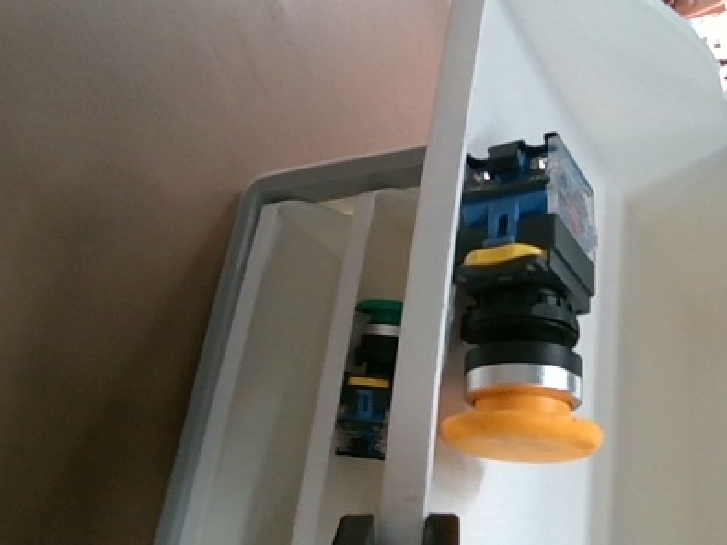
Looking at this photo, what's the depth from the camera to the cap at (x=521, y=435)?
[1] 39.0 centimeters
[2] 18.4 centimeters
2
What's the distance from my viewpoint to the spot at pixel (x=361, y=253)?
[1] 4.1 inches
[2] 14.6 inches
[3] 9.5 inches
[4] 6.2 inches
2
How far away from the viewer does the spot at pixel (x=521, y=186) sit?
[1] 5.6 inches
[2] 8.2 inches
2
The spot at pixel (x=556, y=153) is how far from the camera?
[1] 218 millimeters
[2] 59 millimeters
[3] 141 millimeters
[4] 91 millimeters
1
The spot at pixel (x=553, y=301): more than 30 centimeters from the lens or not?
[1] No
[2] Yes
1
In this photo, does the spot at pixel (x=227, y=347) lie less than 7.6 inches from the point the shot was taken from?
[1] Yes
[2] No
2
